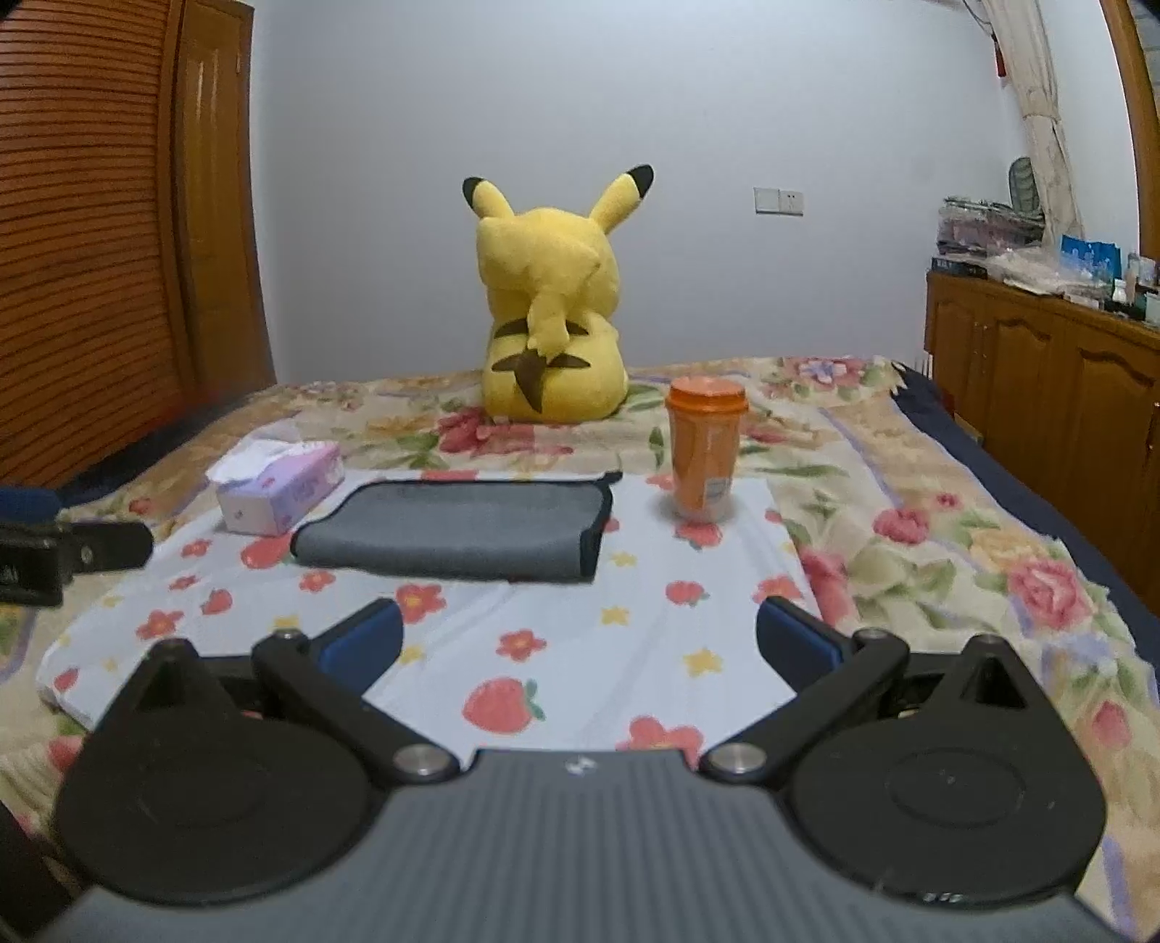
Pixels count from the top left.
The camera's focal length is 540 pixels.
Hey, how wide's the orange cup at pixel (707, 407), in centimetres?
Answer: 6.5 centimeters.
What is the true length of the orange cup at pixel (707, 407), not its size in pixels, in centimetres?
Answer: 14.3 centimeters.
